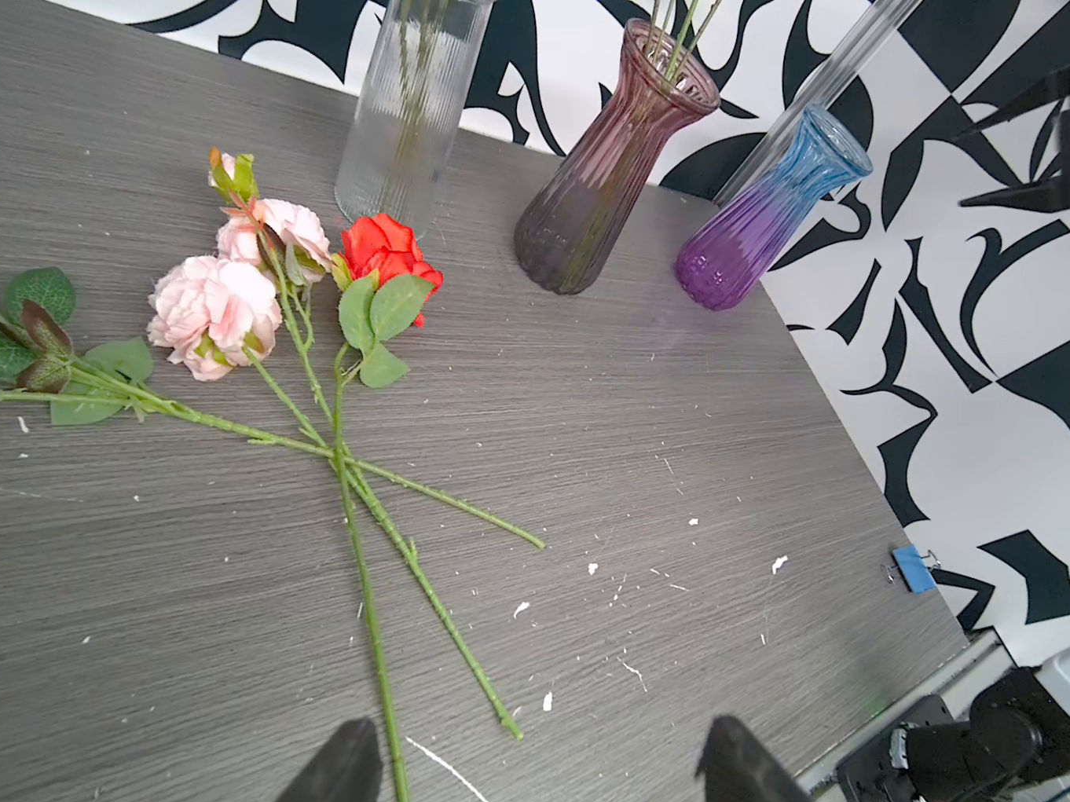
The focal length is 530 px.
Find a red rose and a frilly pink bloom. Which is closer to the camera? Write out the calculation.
Red rose: pixel (383, 250), depth ≈ 39.9 cm
Frilly pink bloom: pixel (215, 296), depth ≈ 32.6 cm
Comparison: 32.6 < 39.9
Closer to the camera: frilly pink bloom
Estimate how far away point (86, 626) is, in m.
0.265
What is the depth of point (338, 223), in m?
0.472
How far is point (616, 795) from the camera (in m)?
0.353
